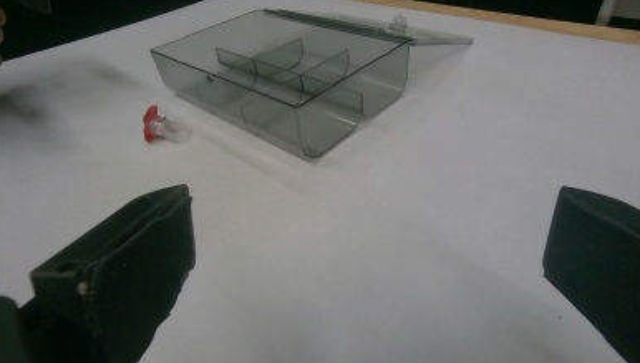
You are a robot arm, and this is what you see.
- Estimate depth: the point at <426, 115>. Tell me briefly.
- Around 27.1 cm.
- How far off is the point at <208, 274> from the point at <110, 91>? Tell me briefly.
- Just about 26.9 cm.
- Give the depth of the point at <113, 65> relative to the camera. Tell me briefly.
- 41.1 cm from the camera.
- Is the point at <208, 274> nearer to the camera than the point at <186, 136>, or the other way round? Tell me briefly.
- the point at <208, 274>
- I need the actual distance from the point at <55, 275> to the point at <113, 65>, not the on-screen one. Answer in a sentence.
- That's roughly 42.9 cm.
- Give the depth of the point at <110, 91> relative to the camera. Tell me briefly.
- Around 36.0 cm.
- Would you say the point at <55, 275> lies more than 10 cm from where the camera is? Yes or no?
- no
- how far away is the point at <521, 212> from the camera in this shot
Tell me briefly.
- About 19.0 cm from the camera.
